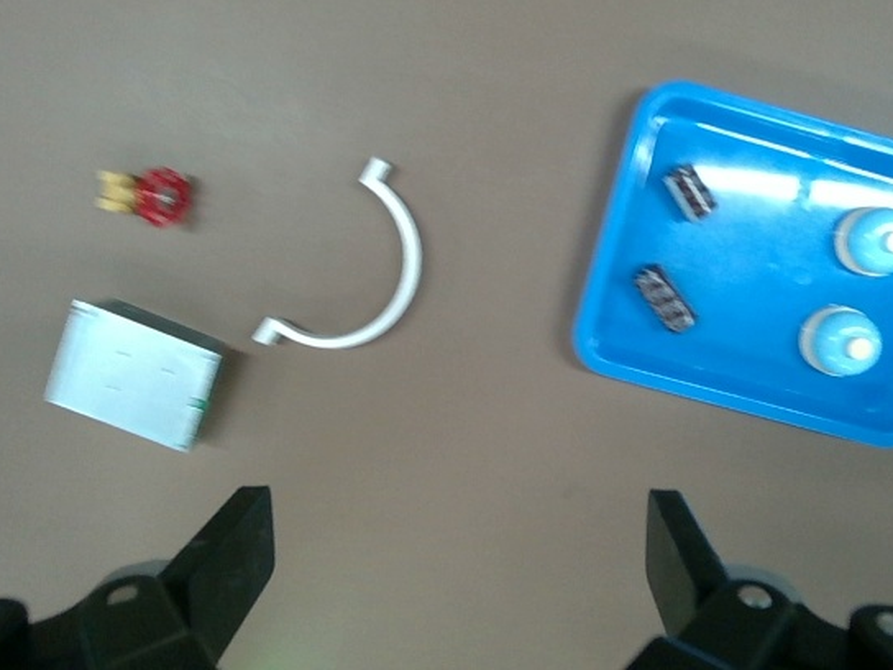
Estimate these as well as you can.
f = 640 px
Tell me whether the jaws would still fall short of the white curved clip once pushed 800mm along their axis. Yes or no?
no

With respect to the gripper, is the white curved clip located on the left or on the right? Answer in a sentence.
From the hand's current position, the white curved clip is to the left.

